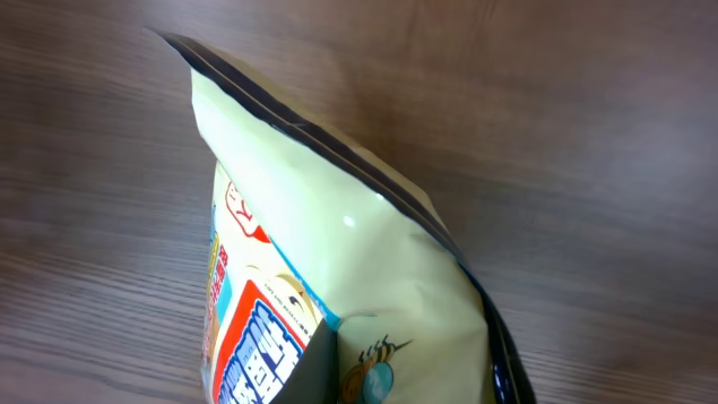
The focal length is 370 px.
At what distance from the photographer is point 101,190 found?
0.23 metres

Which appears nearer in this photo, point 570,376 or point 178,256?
point 178,256

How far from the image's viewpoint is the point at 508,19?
190mm

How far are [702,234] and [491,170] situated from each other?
14.9 centimetres

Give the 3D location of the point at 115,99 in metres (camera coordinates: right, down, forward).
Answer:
(-0.140, -0.059, 0.211)

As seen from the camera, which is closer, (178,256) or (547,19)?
(547,19)

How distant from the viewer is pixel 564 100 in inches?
8.06

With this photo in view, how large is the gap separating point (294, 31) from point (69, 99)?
138 mm

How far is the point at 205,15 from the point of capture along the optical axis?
0.634ft

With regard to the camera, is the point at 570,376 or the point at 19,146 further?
the point at 570,376

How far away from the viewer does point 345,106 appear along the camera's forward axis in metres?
0.21

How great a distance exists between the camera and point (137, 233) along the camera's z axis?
244mm

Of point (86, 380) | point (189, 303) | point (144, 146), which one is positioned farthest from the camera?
point (86, 380)

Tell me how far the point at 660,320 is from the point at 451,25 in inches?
10.03

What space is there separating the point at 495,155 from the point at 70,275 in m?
0.30

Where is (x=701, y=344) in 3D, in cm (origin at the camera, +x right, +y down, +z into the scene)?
(25.3, 10.5, 26.7)

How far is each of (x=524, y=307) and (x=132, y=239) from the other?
10.78 inches

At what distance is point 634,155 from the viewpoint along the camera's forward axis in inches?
8.49

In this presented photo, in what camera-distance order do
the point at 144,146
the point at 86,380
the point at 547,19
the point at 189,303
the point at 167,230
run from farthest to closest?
1. the point at 86,380
2. the point at 189,303
3. the point at 167,230
4. the point at 144,146
5. the point at 547,19

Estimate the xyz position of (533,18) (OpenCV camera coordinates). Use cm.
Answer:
(9.1, -9.6, 19.0)

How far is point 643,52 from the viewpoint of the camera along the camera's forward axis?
0.638ft

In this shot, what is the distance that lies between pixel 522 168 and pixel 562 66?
2.33 inches

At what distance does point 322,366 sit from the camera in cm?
6.7
